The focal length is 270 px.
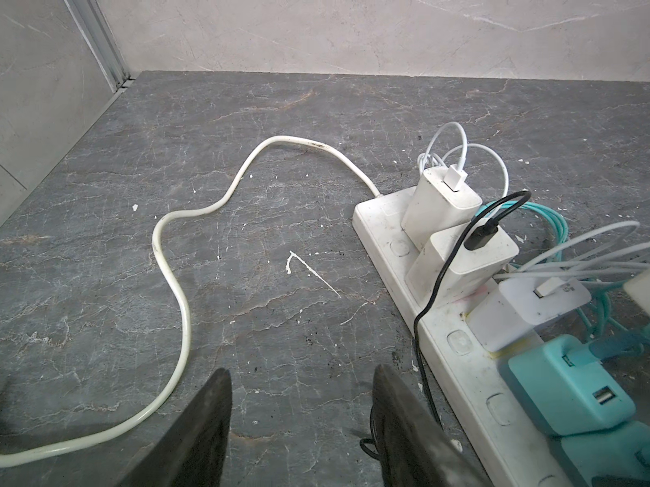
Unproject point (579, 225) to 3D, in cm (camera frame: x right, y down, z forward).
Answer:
(27.2, -1.9, 31.8)

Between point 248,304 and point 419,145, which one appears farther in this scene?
point 419,145

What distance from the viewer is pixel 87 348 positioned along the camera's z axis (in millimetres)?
224

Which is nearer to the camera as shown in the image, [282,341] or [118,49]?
[282,341]

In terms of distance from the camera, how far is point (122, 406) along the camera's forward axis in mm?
204

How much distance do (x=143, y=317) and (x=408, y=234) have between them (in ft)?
0.841

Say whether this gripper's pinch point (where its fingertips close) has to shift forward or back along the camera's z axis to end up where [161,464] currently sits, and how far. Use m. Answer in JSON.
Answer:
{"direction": "back", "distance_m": 0.037}

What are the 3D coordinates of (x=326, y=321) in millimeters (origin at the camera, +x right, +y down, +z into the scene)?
(0, 65, 249)

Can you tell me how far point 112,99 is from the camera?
49.4 centimetres

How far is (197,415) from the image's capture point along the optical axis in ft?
0.235

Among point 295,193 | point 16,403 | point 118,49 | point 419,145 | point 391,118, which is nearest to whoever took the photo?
point 16,403

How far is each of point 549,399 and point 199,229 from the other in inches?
12.38

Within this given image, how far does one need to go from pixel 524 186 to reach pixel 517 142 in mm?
86

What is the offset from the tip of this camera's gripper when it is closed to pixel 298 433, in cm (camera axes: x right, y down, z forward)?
(-1.2, 8.3, 10.7)

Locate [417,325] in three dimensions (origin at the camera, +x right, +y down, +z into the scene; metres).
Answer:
(0.073, 0.060, 0.228)

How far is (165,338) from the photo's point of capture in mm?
233

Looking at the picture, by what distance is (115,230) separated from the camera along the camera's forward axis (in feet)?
0.957

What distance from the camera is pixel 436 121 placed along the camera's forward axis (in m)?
0.419

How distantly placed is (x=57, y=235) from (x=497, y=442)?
0.440 m

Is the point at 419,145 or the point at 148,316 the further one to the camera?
the point at 419,145

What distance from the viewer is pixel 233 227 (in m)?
0.300

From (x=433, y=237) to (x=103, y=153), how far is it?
444 millimetres

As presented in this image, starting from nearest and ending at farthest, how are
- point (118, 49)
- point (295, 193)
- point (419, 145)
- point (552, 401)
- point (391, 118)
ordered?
point (552, 401), point (295, 193), point (419, 145), point (391, 118), point (118, 49)

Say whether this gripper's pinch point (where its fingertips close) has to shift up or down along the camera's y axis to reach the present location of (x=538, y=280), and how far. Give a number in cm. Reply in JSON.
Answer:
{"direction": "up", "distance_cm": 2.5}

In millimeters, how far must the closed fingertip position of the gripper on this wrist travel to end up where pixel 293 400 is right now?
136

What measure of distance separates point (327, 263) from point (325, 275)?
0.013 metres

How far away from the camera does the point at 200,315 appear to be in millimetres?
245
